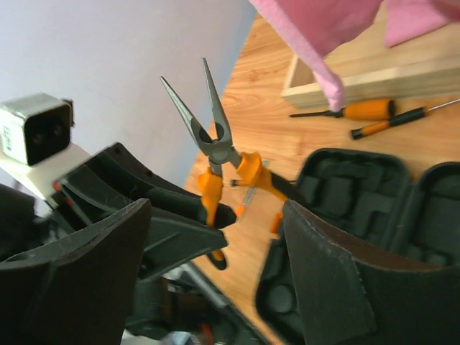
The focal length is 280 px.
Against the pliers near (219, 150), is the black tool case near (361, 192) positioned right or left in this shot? right
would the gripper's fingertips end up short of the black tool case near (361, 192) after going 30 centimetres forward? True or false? false
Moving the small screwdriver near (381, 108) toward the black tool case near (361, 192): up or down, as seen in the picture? down
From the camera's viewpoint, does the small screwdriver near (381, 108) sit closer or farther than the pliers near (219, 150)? farther
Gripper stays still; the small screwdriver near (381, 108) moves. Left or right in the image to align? left
